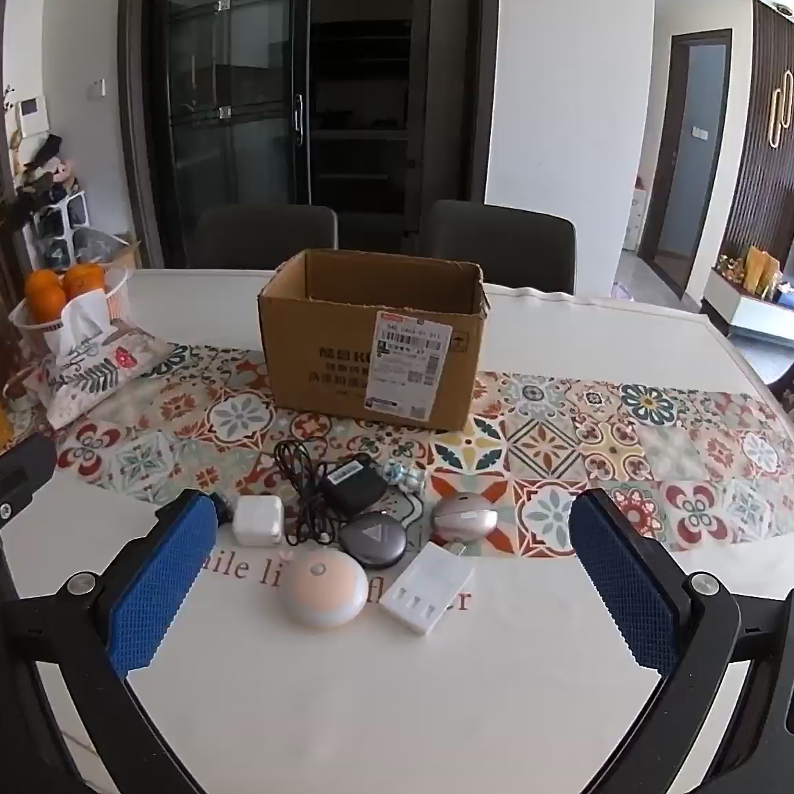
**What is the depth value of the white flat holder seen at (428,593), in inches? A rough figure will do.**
12

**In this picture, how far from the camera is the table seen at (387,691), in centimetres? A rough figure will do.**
26

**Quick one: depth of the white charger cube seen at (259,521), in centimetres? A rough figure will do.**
35

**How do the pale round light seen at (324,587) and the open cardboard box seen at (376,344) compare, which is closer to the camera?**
pale round light

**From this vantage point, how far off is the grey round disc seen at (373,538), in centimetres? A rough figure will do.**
35

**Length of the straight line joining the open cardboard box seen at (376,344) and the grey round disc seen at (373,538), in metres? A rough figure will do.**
0.19

